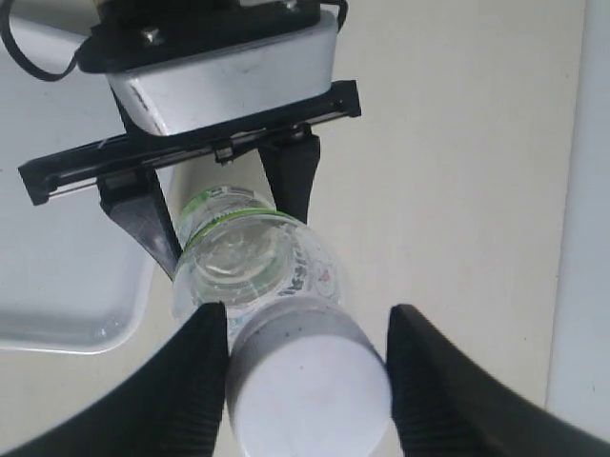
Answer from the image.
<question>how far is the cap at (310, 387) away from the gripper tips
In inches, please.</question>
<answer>roughly 0.9 inches</answer>
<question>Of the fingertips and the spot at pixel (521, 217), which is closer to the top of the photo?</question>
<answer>the spot at pixel (521, 217)</answer>
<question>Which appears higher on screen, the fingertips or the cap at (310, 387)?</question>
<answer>the fingertips</answer>
